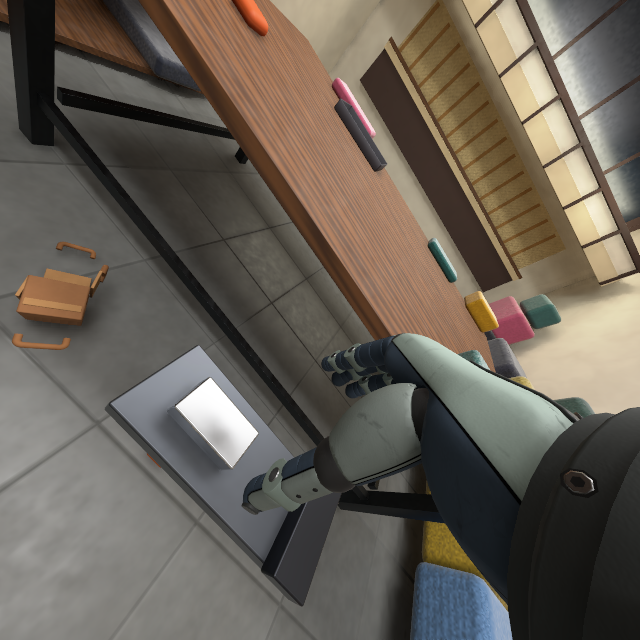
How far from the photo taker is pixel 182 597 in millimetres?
763

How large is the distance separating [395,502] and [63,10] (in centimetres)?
299.8

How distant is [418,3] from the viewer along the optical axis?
3.22 m

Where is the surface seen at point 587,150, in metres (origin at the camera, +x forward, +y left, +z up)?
(2.690, -3.080, 1.952)

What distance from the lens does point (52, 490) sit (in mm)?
669

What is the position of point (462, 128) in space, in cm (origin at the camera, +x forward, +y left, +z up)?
(351.1, -214.1, 287.7)

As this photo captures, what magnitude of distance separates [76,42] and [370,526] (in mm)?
3113

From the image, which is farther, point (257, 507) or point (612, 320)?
point (612, 320)

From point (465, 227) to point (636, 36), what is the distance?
2361 millimetres

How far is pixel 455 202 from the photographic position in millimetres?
3968

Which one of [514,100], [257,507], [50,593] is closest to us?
[257,507]

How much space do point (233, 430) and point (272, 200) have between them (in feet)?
7.26

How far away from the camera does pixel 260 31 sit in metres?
0.80

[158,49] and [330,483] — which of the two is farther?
[158,49]

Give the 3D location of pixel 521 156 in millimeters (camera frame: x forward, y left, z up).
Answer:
(3469, -2992, 2427)

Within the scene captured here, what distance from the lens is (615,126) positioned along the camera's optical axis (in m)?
2.95

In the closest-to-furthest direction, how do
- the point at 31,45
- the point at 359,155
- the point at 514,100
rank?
1. the point at 31,45
2. the point at 359,155
3. the point at 514,100

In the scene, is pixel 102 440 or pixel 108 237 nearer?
pixel 102 440

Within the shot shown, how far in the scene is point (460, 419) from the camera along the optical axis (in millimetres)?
58

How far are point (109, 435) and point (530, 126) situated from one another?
467.5cm

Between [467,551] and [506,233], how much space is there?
200.51 inches

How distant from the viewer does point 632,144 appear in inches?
116.38

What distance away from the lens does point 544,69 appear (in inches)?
101.71
